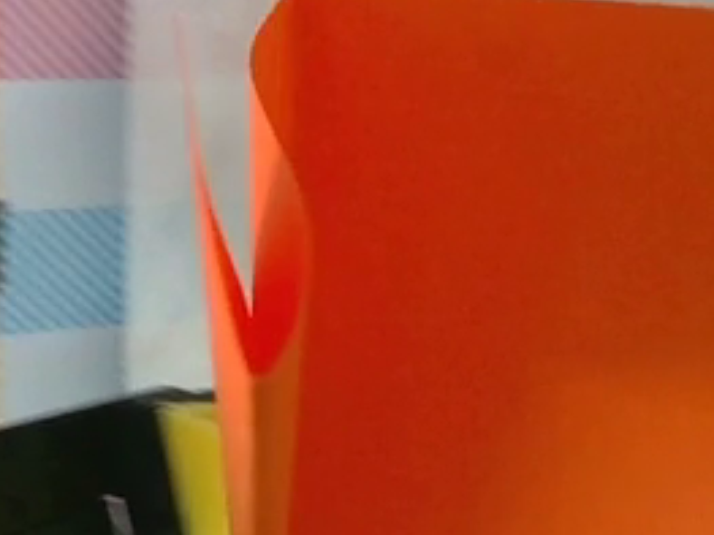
The z-distance from the camera to the surface at column 71, row 80 is 66.4 cm.
The z-distance from the camera to the surface at column 628, row 186 is 19.7 cm.
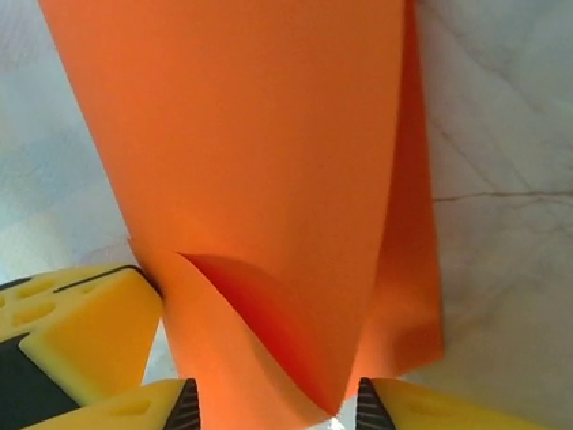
The z-distance from the camera to the surface at column 306, row 147 is 8.4 cm.
The z-distance from the camera to the surface at column 144, row 317 is 14.4 cm.
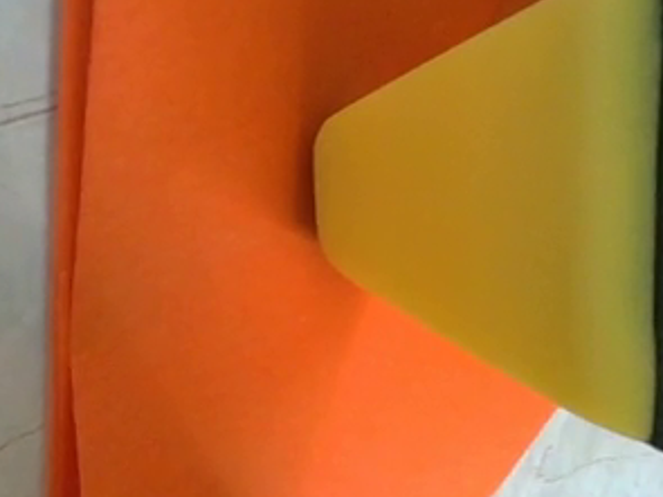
The z-distance from the camera to the surface at column 273, row 120 is 9.0 cm.
The z-distance from the camera to the surface at column 511, row 428 is 12.1 cm.
